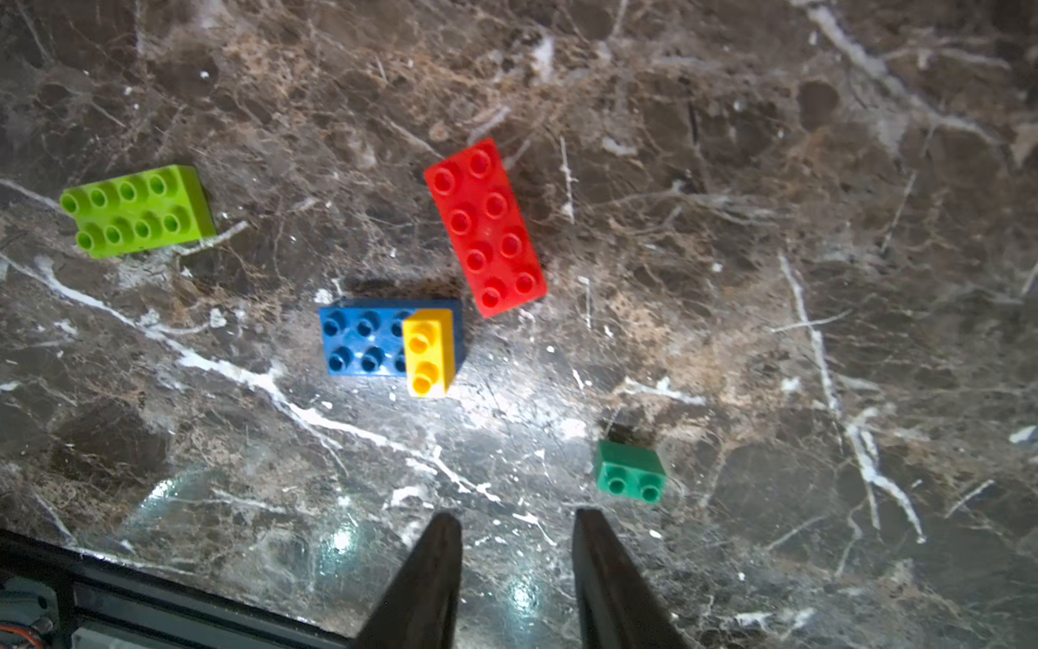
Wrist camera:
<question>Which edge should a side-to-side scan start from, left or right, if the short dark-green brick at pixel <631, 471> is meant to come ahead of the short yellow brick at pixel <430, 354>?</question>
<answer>Right.</answer>
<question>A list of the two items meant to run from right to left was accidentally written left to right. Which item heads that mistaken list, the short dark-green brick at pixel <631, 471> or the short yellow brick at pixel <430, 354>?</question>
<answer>The short yellow brick.</answer>
